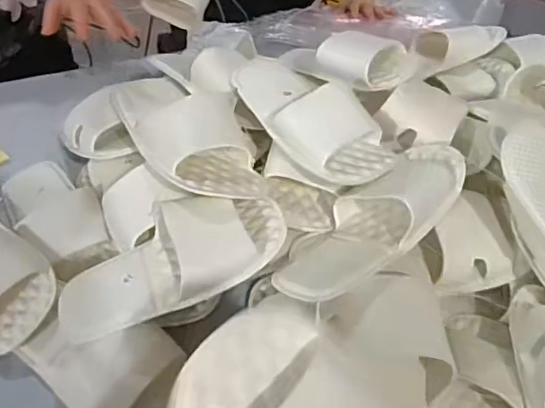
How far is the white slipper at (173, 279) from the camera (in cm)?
53.8
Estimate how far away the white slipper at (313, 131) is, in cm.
64.5
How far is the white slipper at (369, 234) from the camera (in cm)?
56.5
